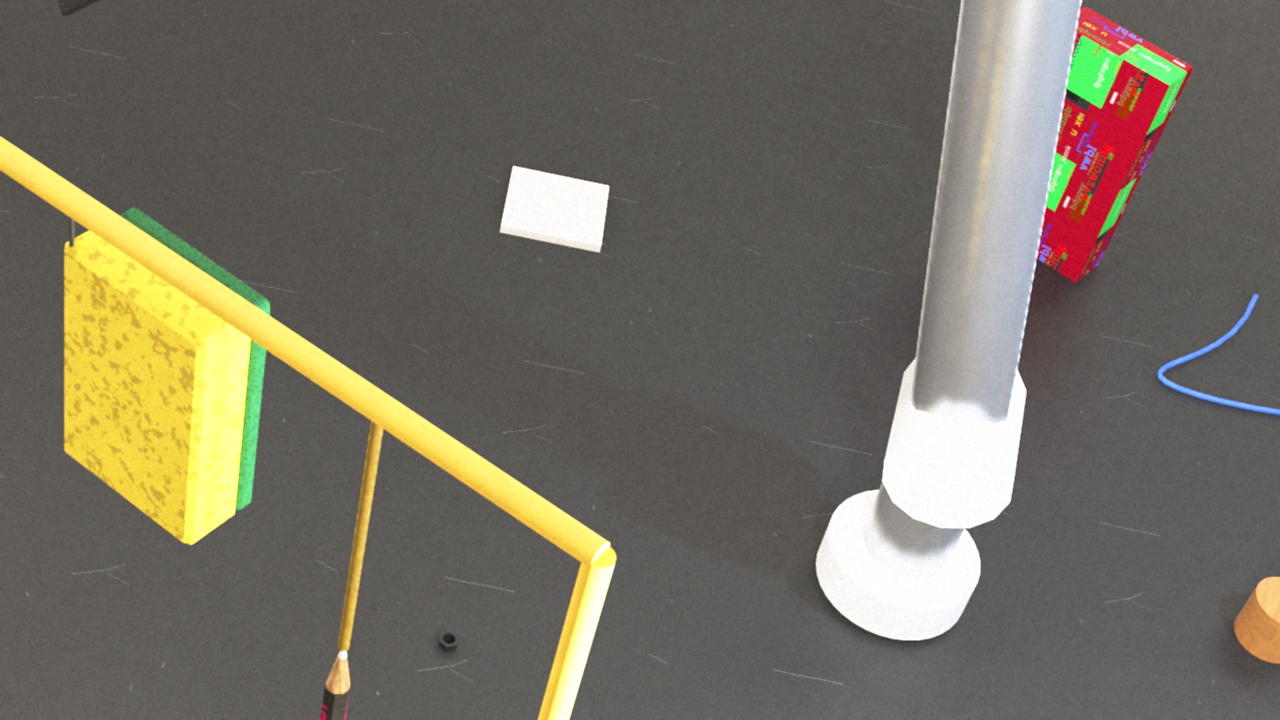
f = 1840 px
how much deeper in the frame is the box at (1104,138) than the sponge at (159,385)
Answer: It's 0.73 m farther away.
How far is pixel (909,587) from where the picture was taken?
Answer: Estimated at 1.01 m.
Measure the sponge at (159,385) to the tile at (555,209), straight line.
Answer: Best guess: 0.74 m.
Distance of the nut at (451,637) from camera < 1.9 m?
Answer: yes
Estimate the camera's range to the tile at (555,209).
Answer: Approximately 1.24 m.
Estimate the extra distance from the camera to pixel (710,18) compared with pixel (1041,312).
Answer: Looks like 0.20 m.
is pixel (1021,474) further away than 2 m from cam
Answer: no
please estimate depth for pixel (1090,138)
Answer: Somewhere near 1.25 m.
